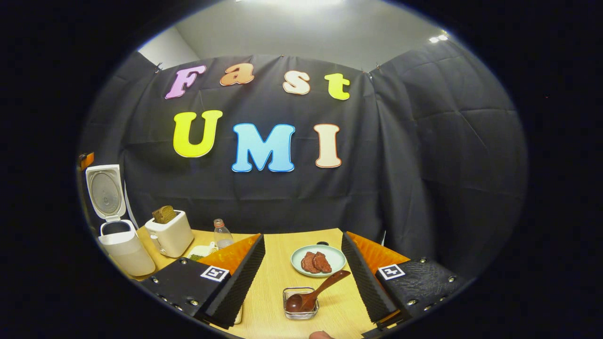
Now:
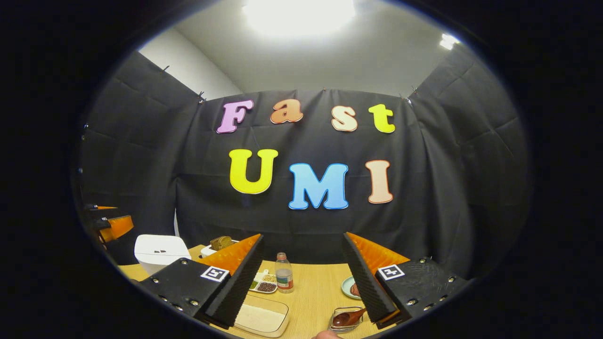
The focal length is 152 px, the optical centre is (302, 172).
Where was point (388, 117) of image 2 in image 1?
[344, 85]
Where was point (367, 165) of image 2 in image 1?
[316, 127]
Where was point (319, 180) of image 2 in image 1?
[264, 140]
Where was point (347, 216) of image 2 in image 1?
[293, 180]
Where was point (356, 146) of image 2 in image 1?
[306, 109]
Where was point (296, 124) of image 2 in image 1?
[245, 86]
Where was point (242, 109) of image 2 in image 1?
[193, 74]
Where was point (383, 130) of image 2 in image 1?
[337, 96]
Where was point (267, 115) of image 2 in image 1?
[217, 78]
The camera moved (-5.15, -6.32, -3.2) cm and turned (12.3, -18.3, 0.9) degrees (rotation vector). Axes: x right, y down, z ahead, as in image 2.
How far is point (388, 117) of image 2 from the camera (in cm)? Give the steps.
Match in image 1: (344, 85)
Lens distortion: too large to triangulate
Depth by eye: about 94.6 cm
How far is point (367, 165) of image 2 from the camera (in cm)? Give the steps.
Match in image 1: (316, 127)
Lens distortion: too large to triangulate
Depth by eye: about 87.1 cm
